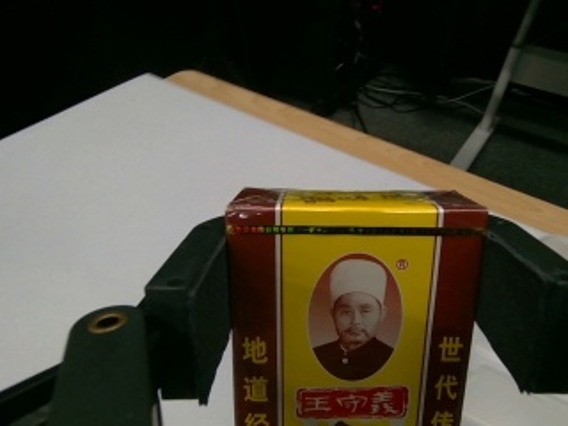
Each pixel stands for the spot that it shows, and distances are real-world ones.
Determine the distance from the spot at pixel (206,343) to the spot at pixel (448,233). 5.5cm
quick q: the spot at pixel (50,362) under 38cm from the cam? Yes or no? yes
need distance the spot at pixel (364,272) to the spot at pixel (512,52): 157.8cm
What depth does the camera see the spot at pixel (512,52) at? 131.0cm
